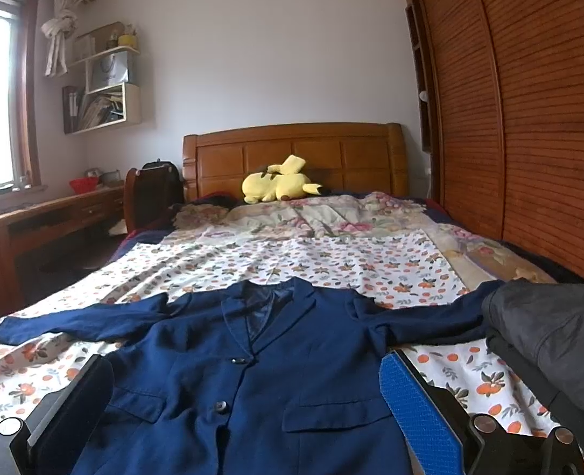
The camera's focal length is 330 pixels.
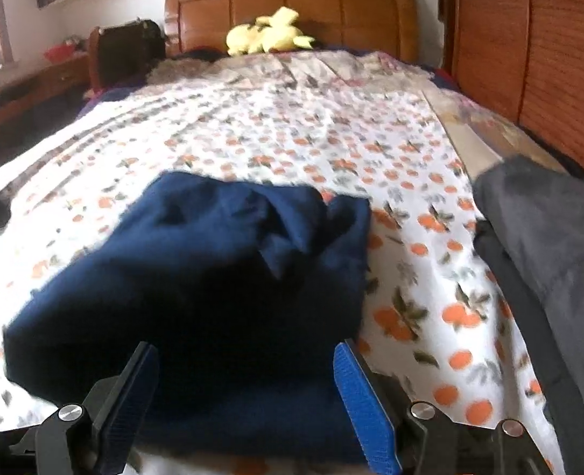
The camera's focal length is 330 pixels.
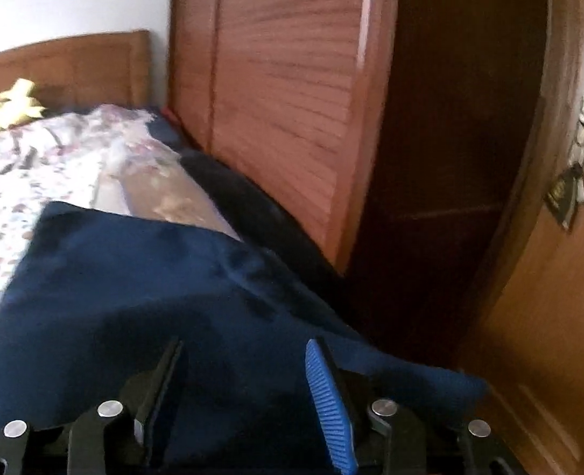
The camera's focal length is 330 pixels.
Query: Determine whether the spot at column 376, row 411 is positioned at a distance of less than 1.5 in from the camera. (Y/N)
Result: N.
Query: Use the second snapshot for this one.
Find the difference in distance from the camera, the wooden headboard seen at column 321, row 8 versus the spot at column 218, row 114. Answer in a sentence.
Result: From the viewpoint, the wooden headboard seen at column 321, row 8 is farther than the spot at column 218, row 114 by approximately 28.4 in.
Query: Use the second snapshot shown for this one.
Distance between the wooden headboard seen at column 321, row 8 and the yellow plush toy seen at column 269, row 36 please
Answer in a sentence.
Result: The estimated distance from the yellow plush toy seen at column 269, row 36 to the wooden headboard seen at column 321, row 8 is 15.3 in.
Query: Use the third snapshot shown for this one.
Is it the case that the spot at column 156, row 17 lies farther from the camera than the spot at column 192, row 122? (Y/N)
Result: Y.
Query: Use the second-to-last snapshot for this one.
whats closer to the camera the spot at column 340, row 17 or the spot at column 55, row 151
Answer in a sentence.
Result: The spot at column 340, row 17 and the spot at column 55, row 151 differ in depth, and the closer of them is the spot at column 55, row 151.
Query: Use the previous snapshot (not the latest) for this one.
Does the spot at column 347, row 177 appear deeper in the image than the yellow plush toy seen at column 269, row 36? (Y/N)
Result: N.
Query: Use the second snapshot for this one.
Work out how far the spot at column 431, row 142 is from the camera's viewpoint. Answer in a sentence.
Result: The range from the camera to the spot at column 431, row 142 is 23.6 in.
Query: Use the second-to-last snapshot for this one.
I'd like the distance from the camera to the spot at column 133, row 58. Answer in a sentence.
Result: Relative to the camera, the spot at column 133, row 58 sits at a depth of 54.6 in.
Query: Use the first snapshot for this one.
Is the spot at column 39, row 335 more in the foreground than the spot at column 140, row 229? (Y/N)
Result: Y.
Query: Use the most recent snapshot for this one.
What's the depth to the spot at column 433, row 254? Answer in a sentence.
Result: The distance from the camera to the spot at column 433, row 254 comes out to 23.8 in.
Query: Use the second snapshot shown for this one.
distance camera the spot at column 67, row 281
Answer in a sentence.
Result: From the lens, the spot at column 67, row 281 is about 6.2 in away.
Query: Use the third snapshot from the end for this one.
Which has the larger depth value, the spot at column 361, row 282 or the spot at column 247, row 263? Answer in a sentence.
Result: Measured from the camera, the farther of the spot at column 361, row 282 and the spot at column 247, row 263 is the spot at column 247, row 263.
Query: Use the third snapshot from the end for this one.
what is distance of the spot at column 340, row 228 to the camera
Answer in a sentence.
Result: The spot at column 340, row 228 is at a depth of 59.1 in.
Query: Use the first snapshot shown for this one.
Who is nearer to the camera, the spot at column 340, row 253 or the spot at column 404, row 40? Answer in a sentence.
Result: Of the spot at column 340, row 253 and the spot at column 404, row 40, the camera is closer to the spot at column 340, row 253.
